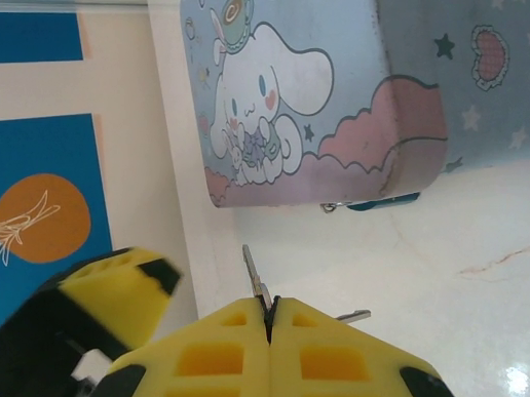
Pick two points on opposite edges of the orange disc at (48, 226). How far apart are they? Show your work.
Real size ≈ 15.8 cm
Edges: (19, 182), (67, 255)
Size in the image = √((67 - 19)² + (255 - 182)²) = 87 px
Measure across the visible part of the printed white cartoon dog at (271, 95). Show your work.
Real size ≈ 5.7 cm
Edges: (271, 182), (272, 28)
Size in the image = √((272 - 271)² + (182 - 28)²) = 154 px
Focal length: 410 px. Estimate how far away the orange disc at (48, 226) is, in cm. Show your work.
Distance = focal length × real size / size in the image = 410 × 15.8 / 87 = 74.5 cm
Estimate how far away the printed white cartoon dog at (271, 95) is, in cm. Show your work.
Distance = focal length × real size / size in the image = 410 × 5.7 / 154 = 15.2 cm
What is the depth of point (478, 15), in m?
0.106
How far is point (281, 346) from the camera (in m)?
0.069
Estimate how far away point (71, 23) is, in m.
0.796
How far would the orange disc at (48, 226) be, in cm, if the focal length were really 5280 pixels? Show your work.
Distance = focal length × real size / size in the image = 5280 × 15.8 / 87 = 958.9 cm
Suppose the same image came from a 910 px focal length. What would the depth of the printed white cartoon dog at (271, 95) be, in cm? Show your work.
Distance = focal length × real size / size in the image = 910 × 5.7 / 154 = 33.7 cm
